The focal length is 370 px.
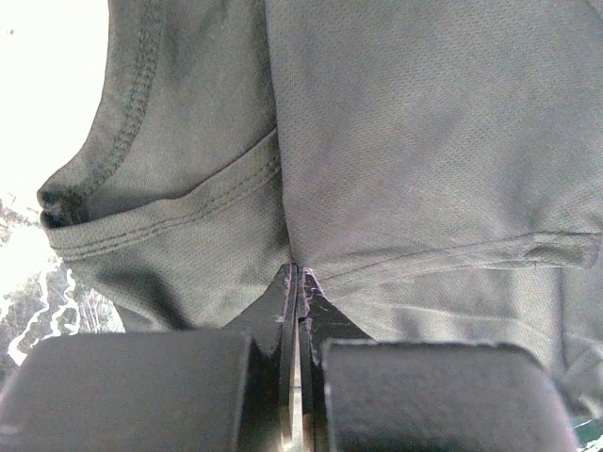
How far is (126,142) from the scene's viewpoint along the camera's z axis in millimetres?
126

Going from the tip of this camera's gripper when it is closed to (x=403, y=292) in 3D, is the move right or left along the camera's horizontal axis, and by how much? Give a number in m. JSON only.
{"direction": "right", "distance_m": 0.054}

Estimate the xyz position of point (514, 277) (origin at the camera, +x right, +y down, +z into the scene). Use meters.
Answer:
(0.114, 0.026, 0.196)

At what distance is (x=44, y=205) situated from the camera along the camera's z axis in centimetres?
12.8

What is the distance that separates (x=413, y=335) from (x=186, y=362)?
202mm

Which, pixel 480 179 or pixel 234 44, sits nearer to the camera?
pixel 234 44

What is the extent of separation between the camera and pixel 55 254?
0.148m

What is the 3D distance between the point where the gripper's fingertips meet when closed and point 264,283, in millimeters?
26

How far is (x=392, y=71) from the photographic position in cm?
12.7

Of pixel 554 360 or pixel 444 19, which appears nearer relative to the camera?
pixel 444 19

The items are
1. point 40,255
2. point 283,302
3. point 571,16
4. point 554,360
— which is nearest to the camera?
point 283,302

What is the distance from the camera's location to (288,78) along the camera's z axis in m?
0.121

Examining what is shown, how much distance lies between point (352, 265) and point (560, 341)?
0.173 meters

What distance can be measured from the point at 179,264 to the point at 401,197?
0.320 feet

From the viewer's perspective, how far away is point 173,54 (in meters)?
0.113

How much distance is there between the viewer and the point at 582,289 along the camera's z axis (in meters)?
0.214

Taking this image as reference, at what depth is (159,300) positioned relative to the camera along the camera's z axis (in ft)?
0.516

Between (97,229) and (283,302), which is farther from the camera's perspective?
(97,229)

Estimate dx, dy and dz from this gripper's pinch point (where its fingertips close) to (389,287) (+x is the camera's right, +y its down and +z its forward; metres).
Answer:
(0.046, 0.010, 0.037)

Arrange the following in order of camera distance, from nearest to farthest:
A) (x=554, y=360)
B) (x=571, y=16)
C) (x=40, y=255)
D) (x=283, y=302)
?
(x=283, y=302) < (x=571, y=16) < (x=40, y=255) < (x=554, y=360)

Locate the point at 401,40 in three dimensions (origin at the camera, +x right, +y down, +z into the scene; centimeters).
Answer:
(3.3, -6.3, 12.2)

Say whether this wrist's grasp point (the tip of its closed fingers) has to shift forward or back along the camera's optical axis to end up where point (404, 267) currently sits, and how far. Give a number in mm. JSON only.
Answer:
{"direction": "forward", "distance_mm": 28}

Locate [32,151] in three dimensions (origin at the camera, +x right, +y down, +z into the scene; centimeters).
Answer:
(-9.2, -2.7, 12.4)

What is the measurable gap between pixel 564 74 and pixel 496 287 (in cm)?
11.1

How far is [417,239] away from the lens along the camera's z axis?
0.170 metres

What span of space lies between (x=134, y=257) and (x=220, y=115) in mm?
64

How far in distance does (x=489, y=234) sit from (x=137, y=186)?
0.156m
